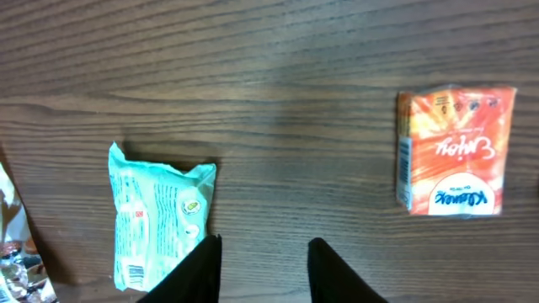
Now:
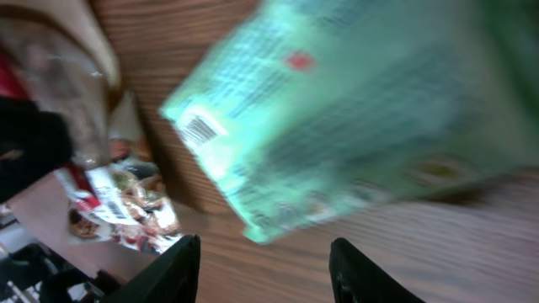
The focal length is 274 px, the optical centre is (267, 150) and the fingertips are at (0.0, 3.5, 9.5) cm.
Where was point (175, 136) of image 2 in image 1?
[58, 234]
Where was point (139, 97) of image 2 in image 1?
[29, 210]
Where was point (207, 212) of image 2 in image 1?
[80, 284]
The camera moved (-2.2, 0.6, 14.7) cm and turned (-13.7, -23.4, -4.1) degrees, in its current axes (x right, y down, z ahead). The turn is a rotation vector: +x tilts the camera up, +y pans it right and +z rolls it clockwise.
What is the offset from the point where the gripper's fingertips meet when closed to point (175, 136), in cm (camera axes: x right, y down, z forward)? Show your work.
Same point in image 1: (58, 234)
Lens distortion: small, but the parallax is too slight for a reliable depth
Depth by eye ≈ 15.4 cm
Right of the camera = (x - centre x) * depth / focal length = (175 - 267) * 15.4 / 274 = -5.2 cm
Down from the camera = (y - centre y) * depth / focal length = (136 - 150) * 15.4 / 274 = -0.8 cm
Offset = (right, down, depth) - fingertips = (-5.2, -0.8, 15.4) - (0.0, 3.5, 9.5) = (-5.2, -4.3, 5.9) cm
Between the fingers? no
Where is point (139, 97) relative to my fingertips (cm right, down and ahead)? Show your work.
Same point in image 1: (29, 210)
Lens distortion: small
Without the rotation = (29, 210) rotated by (13.7, 23.4, 4.1) degrees = (182, 128)
Disparity in x = 182 - 139 = 43 px
Pixels from centre = 182 - 267 = -85 px
Depth = (focal length * move right - pixels from centre * move ahead) / disparity = (274 * (-2.2) - (-85) * 14.7) / 43 = (-602.8 - (-1249.5)) / 43 = 646.7 / 43 = 15.0 cm
Right of the camera = (x - centre x) * depth / focal length = (139 - 267) * 15.0 / 274 = -7.0 cm
Down from the camera = (y - centre y) * depth / focal length = (97 - 150) * 15.0 / 274 = -2.9 cm
Offset = (right, down, depth) - fingertips = (-7.0, -2.9, 15.0) - (0.0, 3.5, 9.5) = (-7.0, -6.4, 5.5) cm
Between the fingers? no
